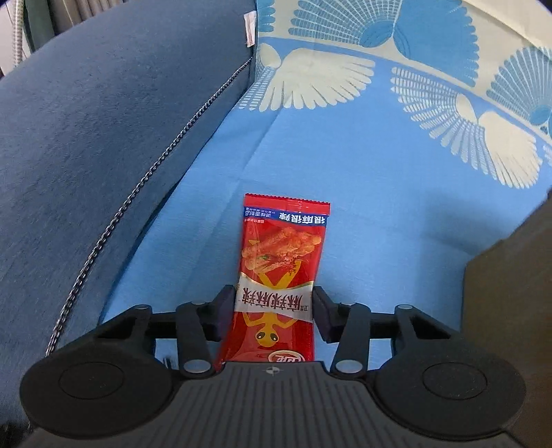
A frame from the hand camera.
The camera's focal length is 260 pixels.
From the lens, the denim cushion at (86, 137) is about 4.8 inches away.
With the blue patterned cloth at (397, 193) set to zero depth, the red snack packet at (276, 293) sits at -2.7 inches.
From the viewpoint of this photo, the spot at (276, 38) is 12.0 inches away.
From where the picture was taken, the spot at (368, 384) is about 2.0 inches away.
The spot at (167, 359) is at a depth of 5.3 inches.
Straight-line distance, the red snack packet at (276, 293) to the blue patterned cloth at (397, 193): 5.7 inches.
